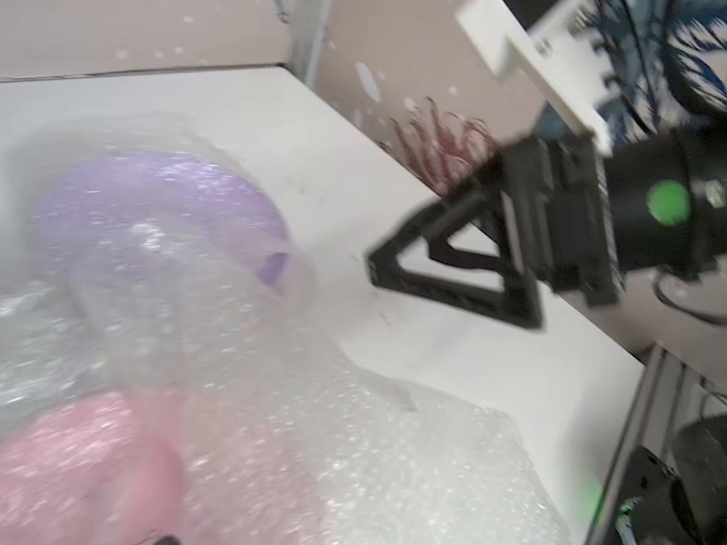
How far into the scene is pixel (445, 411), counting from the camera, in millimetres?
401
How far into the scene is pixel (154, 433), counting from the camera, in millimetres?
315
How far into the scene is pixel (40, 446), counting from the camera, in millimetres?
290
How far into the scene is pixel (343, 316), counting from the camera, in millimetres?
446
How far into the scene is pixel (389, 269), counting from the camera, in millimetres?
198
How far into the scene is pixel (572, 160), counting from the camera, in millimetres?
166
